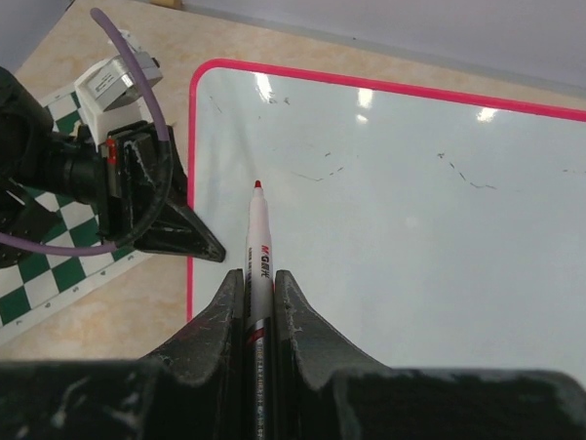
Query: which one closer to camera, the spot at (36, 54) or the spot at (553, 364)?
Result: The spot at (553, 364)
Query: Checking: how far is the spot at (36, 54) from the spot at (17, 86)? Report lengths in m. A rough figure will do.
Result: 0.45 metres
Query: With the spot at (510, 15) as zero, what's the depth of the spot at (17, 63)? Report lengths in m. A rough figure will do.
Result: 0.16 metres
